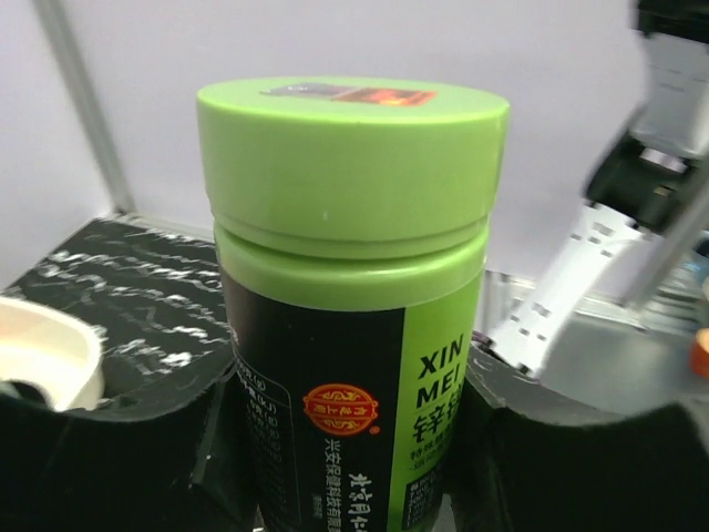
camera range to pixel (x=12, y=328) = 59 centimetres
camera range to pixel (x=361, y=24) = 58 centimetres
camera range to pixel (x=294, y=456) = 8 centimetres
camera range to pixel (x=316, y=311) = 6 centimetres
